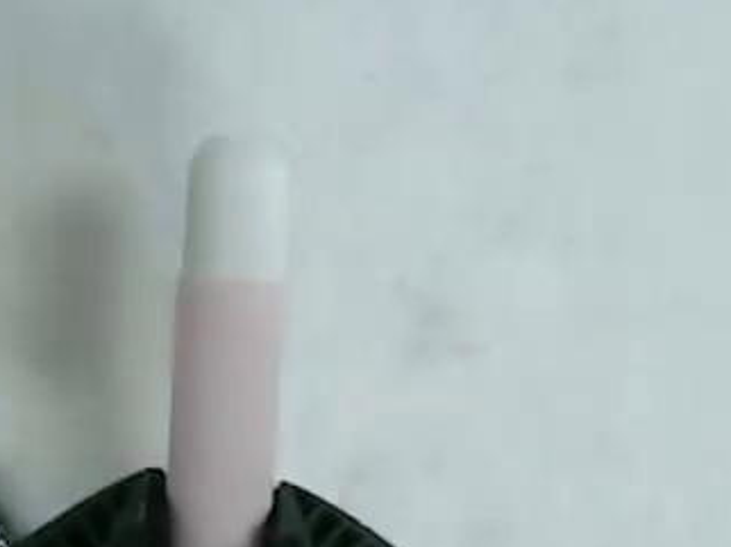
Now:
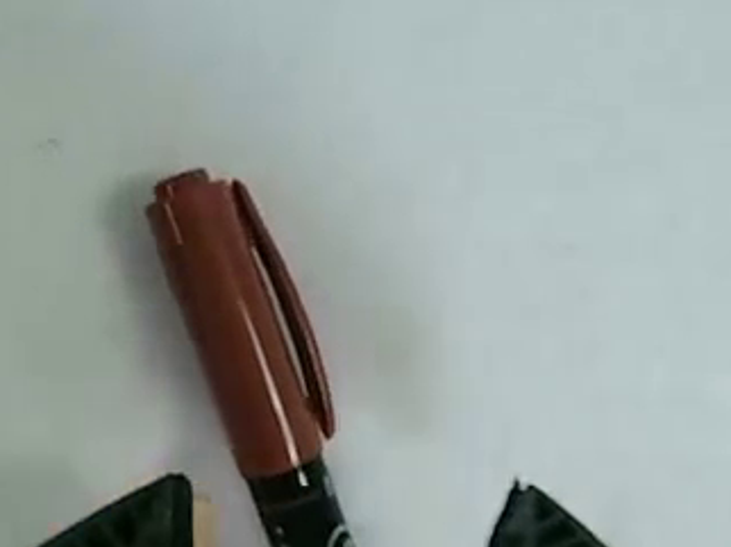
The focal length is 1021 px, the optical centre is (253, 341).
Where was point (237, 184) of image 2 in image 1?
out of view
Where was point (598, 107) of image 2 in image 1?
out of view
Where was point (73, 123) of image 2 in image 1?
out of view
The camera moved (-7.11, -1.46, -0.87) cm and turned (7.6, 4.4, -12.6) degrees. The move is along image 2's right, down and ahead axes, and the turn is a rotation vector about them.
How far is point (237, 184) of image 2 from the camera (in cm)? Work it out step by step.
In image 1: out of view, so can't triangulate
Estimated depth ≈ 13.6 cm
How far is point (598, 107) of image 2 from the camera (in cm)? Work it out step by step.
In image 1: out of view, so can't triangulate
Estimated depth ≈ 15.0 cm
